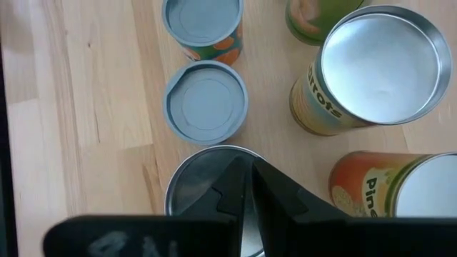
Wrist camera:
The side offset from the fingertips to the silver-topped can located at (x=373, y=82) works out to 7.3 centimetres right.
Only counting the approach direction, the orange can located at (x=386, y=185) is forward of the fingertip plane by 2.1 centimetres.
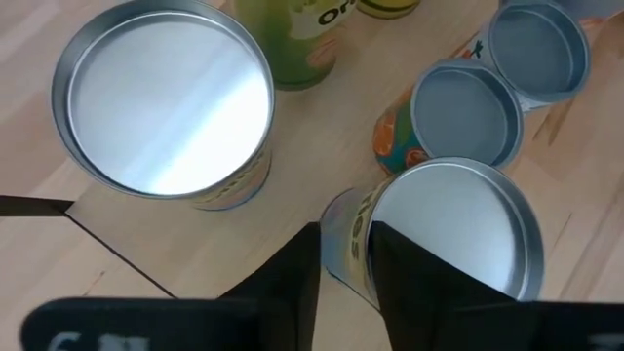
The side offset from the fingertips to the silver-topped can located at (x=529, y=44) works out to 10.7 centimetres right.
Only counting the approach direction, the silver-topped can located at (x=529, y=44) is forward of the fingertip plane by 8.9 centimetres.
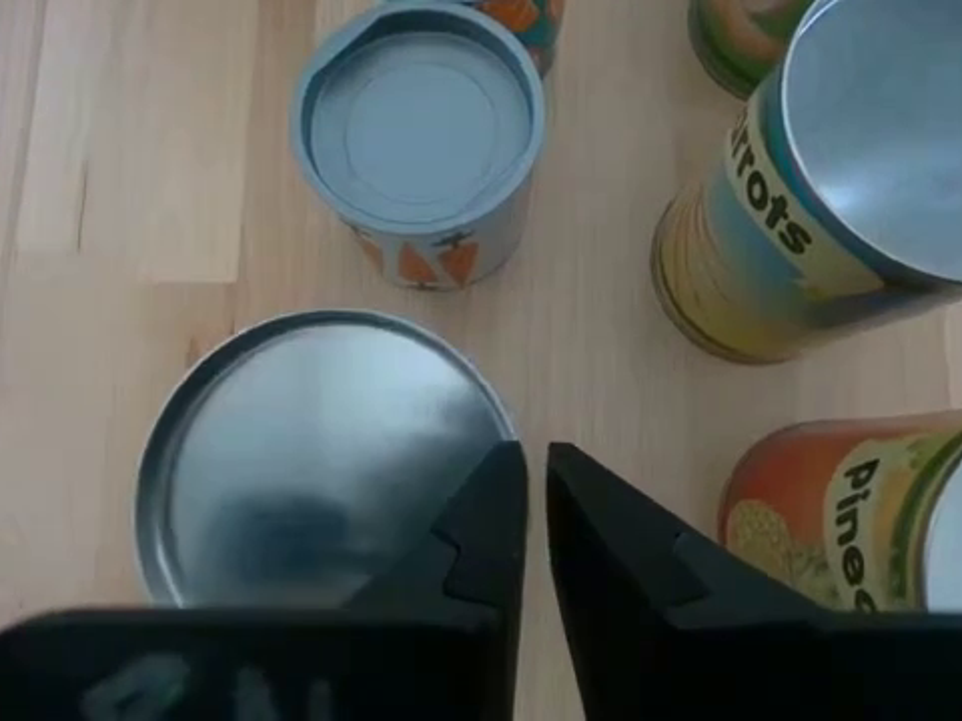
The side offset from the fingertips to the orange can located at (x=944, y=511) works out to 7.3 centimetres right.
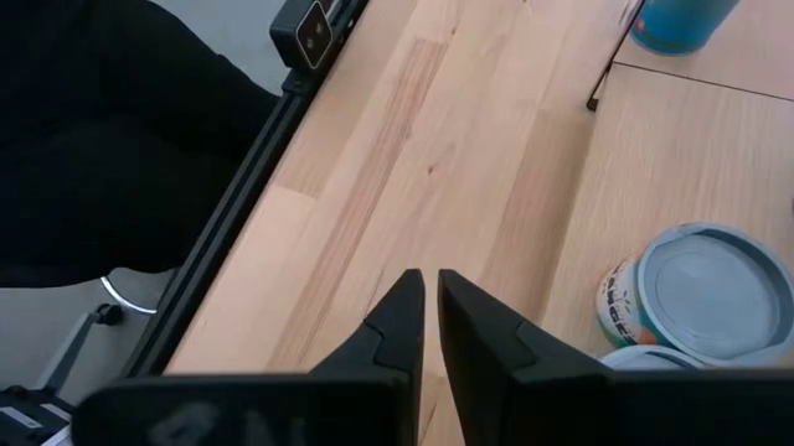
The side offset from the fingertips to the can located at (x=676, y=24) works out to 20.7 centimetres right.
